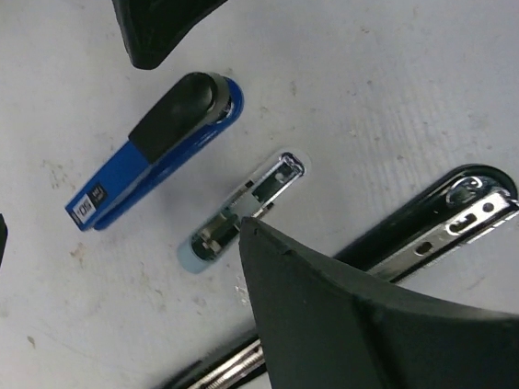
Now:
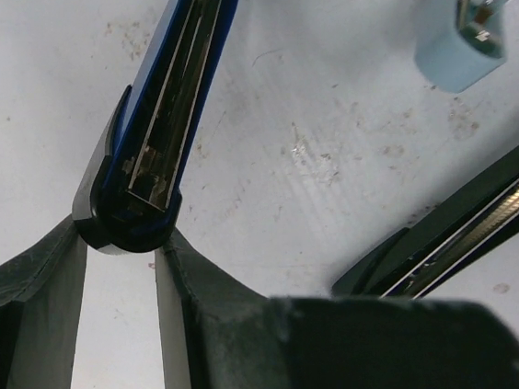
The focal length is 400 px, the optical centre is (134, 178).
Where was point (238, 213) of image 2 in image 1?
[96, 316]
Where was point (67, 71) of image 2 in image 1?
[11, 181]
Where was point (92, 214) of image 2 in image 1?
moved
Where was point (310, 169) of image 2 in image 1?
[148, 298]
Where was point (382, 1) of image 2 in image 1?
[204, 201]
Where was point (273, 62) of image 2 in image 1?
[136, 218]
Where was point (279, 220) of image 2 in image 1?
[122, 329]
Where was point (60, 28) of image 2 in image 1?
[14, 153]
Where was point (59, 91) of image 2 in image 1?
[2, 192]
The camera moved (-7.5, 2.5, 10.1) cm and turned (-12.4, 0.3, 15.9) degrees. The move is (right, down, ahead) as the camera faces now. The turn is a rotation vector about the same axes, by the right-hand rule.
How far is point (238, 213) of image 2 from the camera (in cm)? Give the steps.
In image 1: (96, 316)
Lens distortion: small
Without the rotation = (96, 316) rotated by (12.4, -0.3, -15.9) degrees = (122, 231)
Shift in x = 122 − 238 = -116 px
Pixels from centre = 122 − 134 = -12 px
Depth = (focal length × move right − pixels from centre × move ahead) / shift = (400 × (-7.5) − (-12) × 10.1) / (-116) = (-3000 − (-121.2)) / (-116) = -2878.8 / (-116) = 24.8 cm
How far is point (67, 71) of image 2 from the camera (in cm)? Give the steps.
In image 1: (11, 181)
Lens distortion: small
Without the rotation = (11, 181) rotated by (12.4, -0.3, -15.9) degrees = (1, 129)
Shift in x = 1 − 67 = -66 px
Pixels from centre = 1 − 134 = -133 px
Depth = (focal length × move right − pixels from centre × move ahead) / shift = (400 × (-7.5) − (-133) × 10.1) / (-66) = (-3000 − (-1343.3)) / (-66) = -1656.7 / (-66) = 25.1 cm
